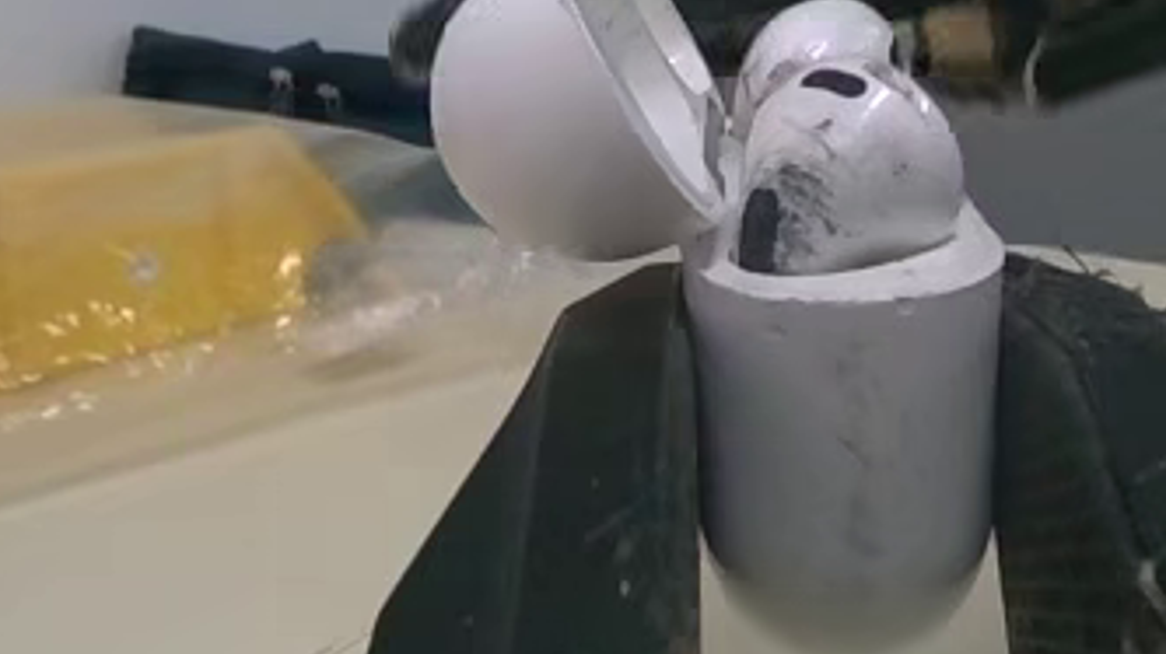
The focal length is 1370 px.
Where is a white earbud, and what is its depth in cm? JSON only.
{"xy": [838, 148], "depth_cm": 8.4}
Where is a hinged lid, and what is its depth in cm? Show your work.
Pixel: (568, 82)
Edge pixels: (455, 186), (690, 39)
Span in pixels = √((690 - 455)² + (186 - 39)²) = 277 px
Actual span ≈ 1.9 cm
Depth = focal length · actual span / span in pixels = 1370 · 1.9 / 277 = 9.4 cm
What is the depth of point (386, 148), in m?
0.587
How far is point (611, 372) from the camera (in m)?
0.080
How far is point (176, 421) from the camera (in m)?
0.424
